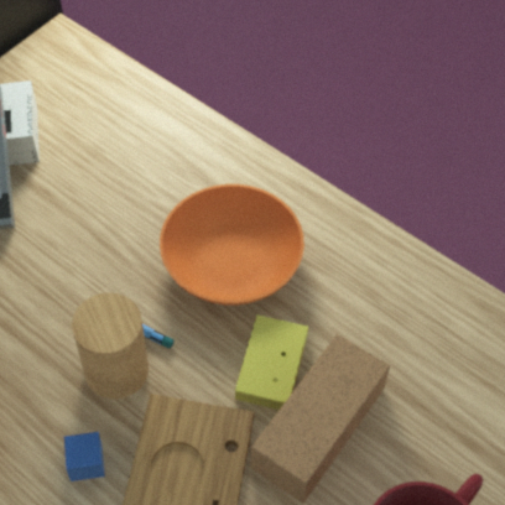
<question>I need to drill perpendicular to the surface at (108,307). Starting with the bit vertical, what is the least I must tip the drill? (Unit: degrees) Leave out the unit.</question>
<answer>0</answer>
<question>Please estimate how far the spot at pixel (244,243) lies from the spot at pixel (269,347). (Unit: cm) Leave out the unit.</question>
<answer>13</answer>
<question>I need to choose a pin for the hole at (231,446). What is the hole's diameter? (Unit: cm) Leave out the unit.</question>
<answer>1</answer>
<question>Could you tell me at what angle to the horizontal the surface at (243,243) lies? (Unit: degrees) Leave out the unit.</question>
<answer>0</answer>
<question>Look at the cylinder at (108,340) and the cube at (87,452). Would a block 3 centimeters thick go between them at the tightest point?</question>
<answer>yes</answer>
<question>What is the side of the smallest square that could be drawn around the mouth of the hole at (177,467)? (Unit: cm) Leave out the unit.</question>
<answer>5</answer>
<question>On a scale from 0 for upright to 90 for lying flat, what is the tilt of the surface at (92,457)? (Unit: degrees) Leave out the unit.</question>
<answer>88</answer>
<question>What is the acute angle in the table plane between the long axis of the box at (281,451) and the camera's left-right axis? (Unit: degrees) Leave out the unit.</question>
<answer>55</answer>
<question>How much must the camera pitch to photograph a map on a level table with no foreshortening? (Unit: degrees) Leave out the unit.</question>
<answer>34</answer>
